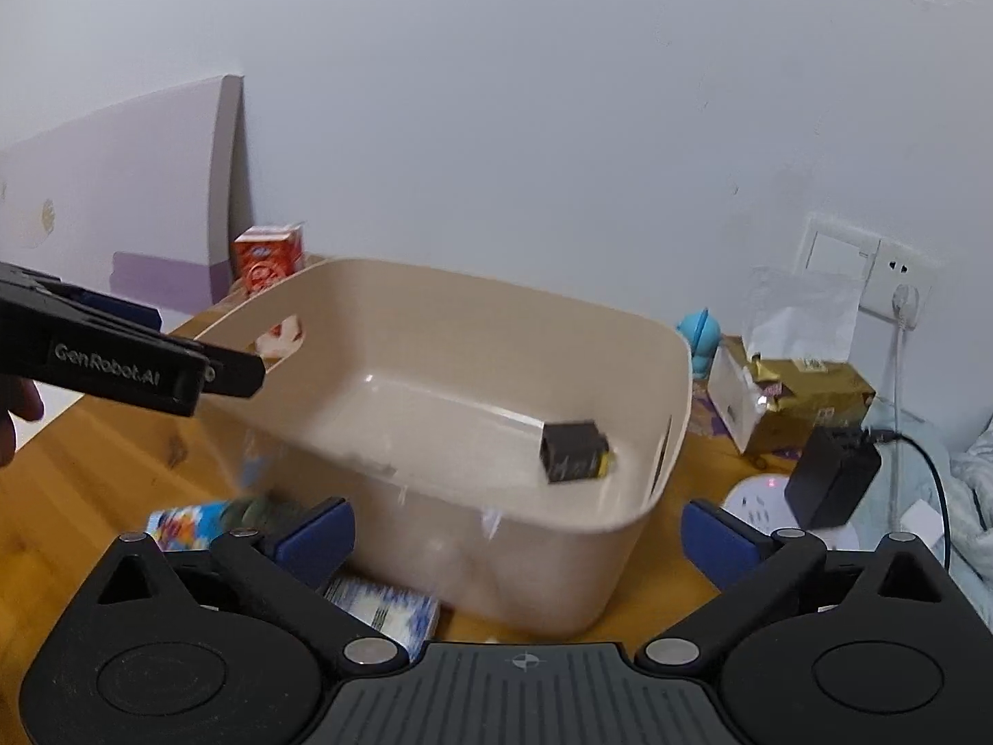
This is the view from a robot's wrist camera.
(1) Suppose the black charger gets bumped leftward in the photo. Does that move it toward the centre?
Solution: yes
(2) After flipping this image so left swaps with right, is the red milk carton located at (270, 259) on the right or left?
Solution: right
